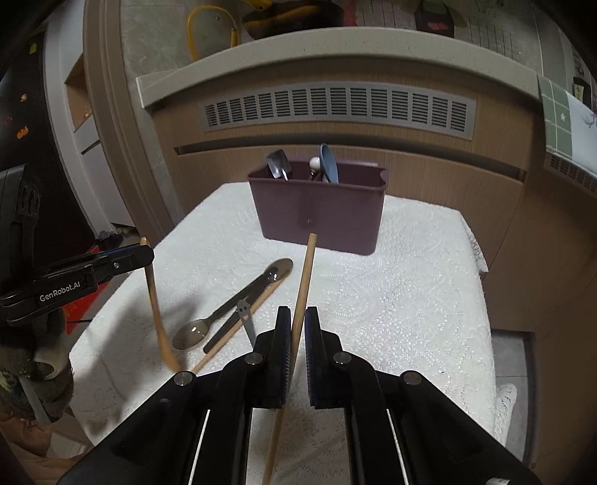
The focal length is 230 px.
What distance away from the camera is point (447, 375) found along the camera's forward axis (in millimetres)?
168

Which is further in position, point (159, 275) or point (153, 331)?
point (159, 275)

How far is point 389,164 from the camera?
394 millimetres

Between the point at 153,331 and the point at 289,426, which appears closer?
the point at 289,426

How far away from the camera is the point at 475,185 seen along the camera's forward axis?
336 millimetres

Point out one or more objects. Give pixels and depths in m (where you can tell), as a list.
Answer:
- purple utensil caddy [317, 209]: 0.288 m
- white cloth [410, 299]: 0.246 m
- wooden chopstick [304, 284]
- white-tipped utensil [314, 163]: 0.305 m
- metal spoon [278, 164]: 0.332 m

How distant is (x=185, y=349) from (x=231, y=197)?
0.351m

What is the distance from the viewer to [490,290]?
0.465 m

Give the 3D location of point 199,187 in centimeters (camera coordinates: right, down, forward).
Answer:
(-28.7, -19.4, 61.1)

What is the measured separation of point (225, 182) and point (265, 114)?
0.225m

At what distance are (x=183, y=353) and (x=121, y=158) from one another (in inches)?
22.95

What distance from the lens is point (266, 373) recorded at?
0.073 metres

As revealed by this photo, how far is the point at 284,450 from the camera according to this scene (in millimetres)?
141

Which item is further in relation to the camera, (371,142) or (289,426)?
(371,142)

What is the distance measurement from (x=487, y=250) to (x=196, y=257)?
24.04 inches

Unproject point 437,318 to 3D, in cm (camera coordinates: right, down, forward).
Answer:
(16.0, 7.5, 21.9)

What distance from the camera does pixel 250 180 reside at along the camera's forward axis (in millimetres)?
295

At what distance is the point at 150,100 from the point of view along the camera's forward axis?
16.65 inches
